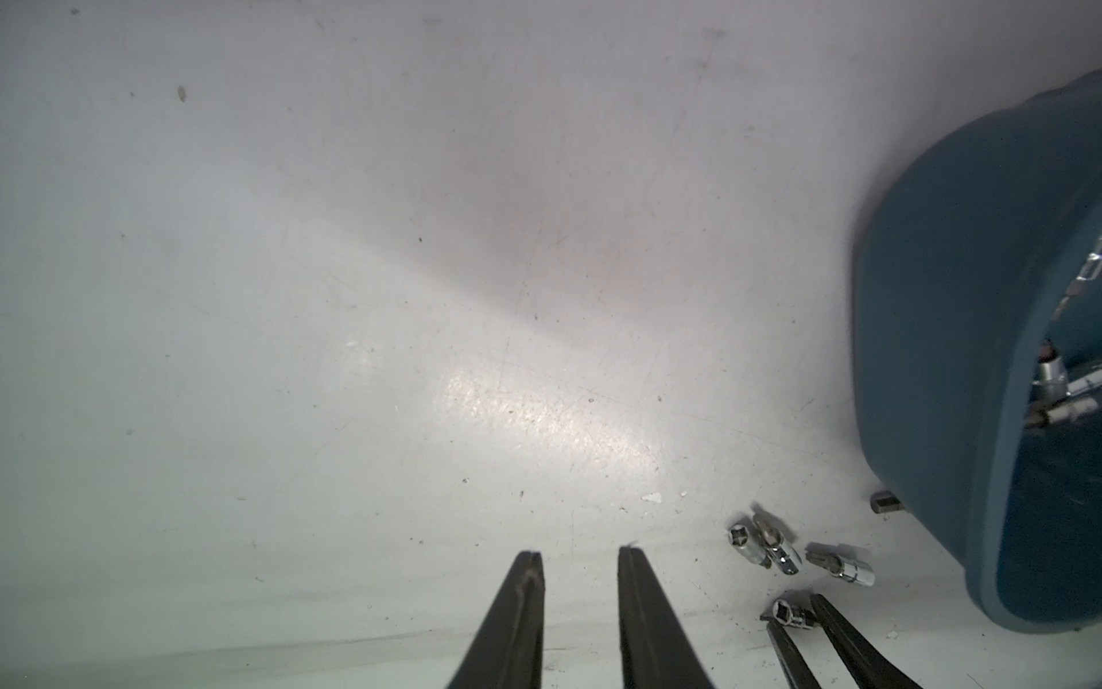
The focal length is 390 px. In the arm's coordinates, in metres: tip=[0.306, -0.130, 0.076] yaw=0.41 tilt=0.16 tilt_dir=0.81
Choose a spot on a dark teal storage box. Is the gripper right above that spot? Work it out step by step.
Dark teal storage box: at (985, 228)
Where the gripper would land: (534, 414)
Error right in the picture ≈ 0.118 m
Error up in the picture ≈ 0.070 m
Picture right, in the arm's axes = (cos(yaw), sin(yaw)) = (cos(0.41), sin(0.41)) = (0.917, 0.399)
Picture up, in the arm's axes = (-sin(yaw), cos(yaw)) = (-0.399, 0.917)
Move = error right · picture right + error up · picture up = 0.118 · (0.917, 0.399) + 0.070 · (-0.399, 0.917) = (0.080, 0.111) m
Goal = tip + move = (0.306, -0.130) + (0.080, 0.111) = (0.386, -0.019) m
Distance to move = √(0.080² + 0.111²) = 0.137 m
Lined up (within 0.02 m)? 0.137 ≥ 0.02, so no
